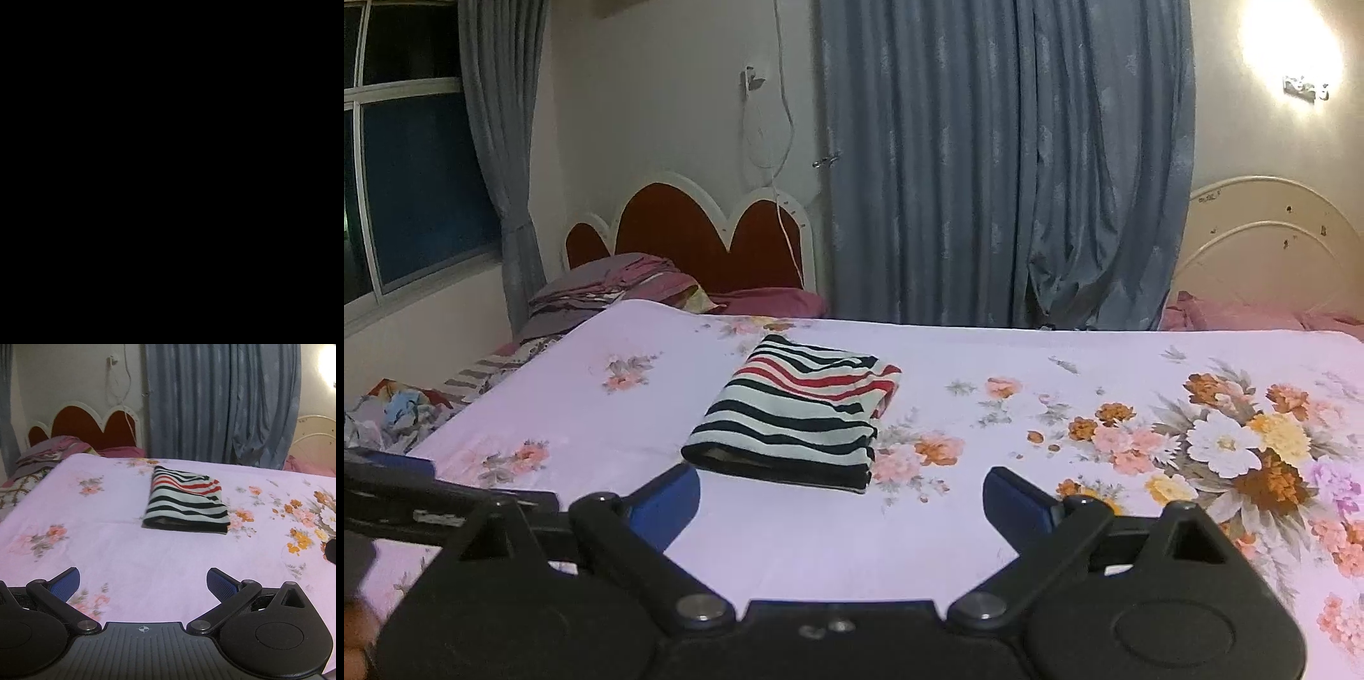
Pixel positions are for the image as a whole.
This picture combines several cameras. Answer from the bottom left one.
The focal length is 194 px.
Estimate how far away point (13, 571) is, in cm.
40.1
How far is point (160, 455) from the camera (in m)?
1.849
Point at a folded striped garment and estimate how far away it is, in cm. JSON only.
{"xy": [186, 501], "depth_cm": 51.3}
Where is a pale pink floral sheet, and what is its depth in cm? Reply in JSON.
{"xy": [118, 550], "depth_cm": 47.8}
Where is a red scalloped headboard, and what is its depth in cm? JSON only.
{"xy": [92, 427], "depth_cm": 175.1}
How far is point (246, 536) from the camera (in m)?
0.485
